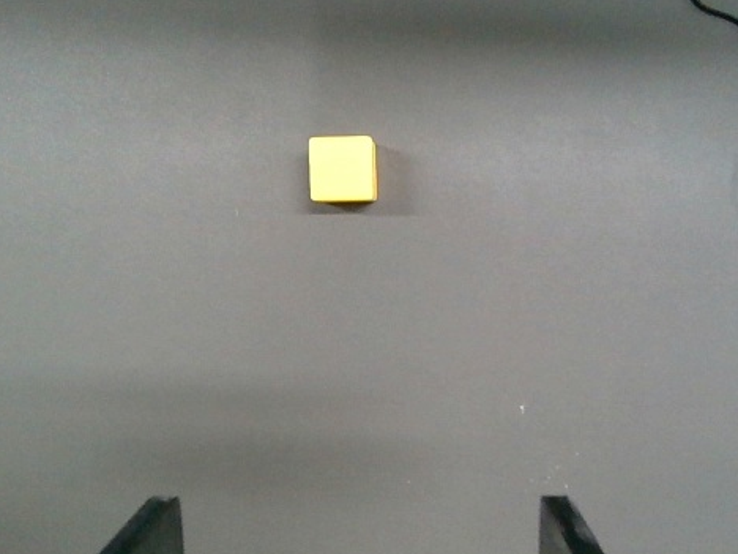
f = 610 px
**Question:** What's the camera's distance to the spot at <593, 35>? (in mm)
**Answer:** Approximately 515 mm.

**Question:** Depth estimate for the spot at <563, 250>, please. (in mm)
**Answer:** Depth: 531 mm.

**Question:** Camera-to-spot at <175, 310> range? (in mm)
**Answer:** It's roughly 563 mm from the lens.

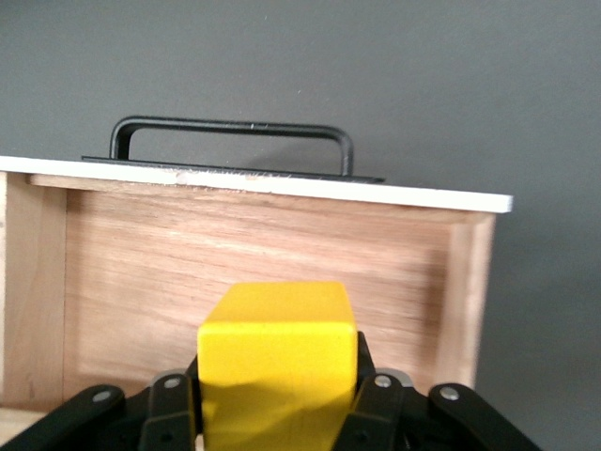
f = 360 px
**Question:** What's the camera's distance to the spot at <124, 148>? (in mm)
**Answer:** Approximately 252 mm.

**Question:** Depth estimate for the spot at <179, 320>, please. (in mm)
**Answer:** Depth: 273 mm.

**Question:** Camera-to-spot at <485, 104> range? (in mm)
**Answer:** It's roughly 345 mm from the lens.

